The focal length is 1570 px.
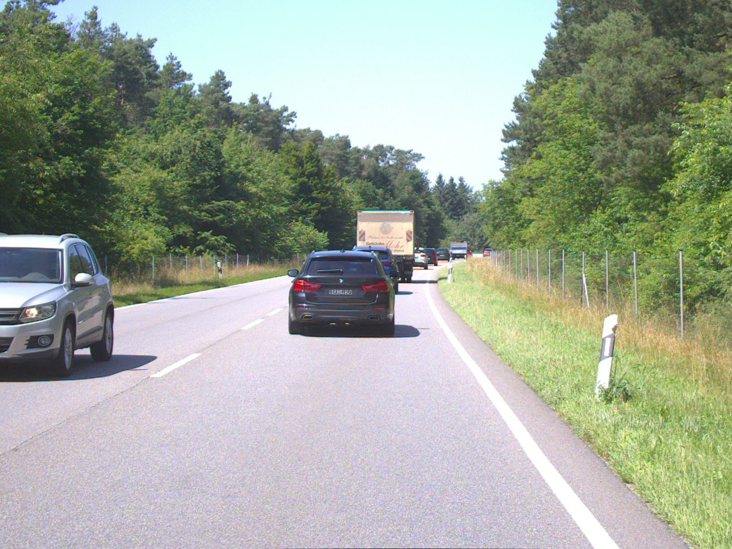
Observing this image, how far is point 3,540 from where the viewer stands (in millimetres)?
8129

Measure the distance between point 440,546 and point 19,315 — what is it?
1157 cm

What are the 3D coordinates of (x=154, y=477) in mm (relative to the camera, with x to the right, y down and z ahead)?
(-1414, 1348, 10504)

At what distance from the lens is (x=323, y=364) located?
66.8 feet

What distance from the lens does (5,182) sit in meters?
44.0

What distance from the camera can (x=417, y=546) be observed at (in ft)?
26.6

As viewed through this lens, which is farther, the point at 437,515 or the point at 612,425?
the point at 612,425

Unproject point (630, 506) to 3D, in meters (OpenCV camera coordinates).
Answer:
(1.58, 1.37, 9.32)

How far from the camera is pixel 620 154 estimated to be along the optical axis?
184 ft

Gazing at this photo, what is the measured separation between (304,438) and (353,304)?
13334 mm

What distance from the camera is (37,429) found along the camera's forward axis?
42.1 ft

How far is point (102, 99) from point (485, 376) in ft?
138

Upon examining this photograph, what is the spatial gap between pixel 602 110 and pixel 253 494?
49.1 meters

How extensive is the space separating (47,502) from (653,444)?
4.29 meters

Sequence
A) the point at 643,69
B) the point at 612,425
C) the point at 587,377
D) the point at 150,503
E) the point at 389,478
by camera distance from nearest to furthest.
the point at 150,503 < the point at 389,478 < the point at 612,425 < the point at 587,377 < the point at 643,69

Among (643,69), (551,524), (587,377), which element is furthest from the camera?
(643,69)

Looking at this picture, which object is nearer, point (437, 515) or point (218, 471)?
point (437, 515)

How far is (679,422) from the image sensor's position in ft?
41.6

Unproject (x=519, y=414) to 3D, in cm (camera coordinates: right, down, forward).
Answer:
(141, 128, 1442)

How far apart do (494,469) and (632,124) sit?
4625 centimetres

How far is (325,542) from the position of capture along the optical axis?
26.8 feet

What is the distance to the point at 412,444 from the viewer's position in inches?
477

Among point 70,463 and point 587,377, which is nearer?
point 70,463
